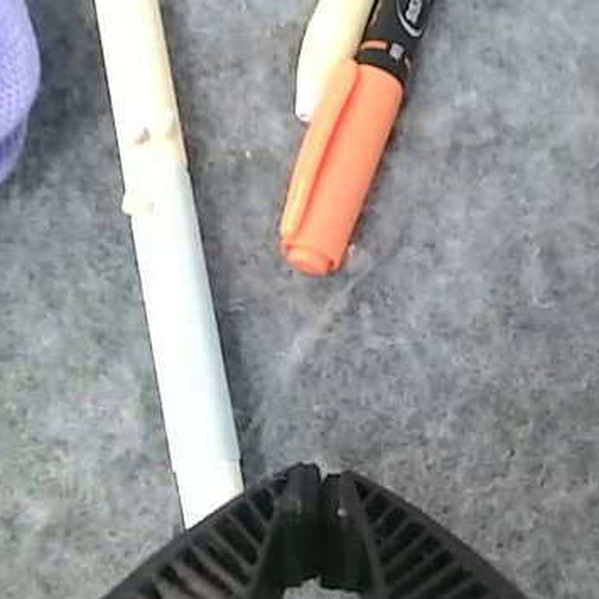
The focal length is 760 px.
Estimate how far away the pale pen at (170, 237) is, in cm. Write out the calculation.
Real size ≈ 1.2 cm
Opposite edges: (134, 244), (200, 232)
Size in pixels = √((200 − 134)² + (244 − 232)²) = 67 px
Depth = focal length × real size / size in pixels = 760 × 1.2 / 67 = 13.6 cm
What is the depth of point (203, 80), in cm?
15.3
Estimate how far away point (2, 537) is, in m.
0.139
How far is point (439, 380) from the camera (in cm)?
14.3
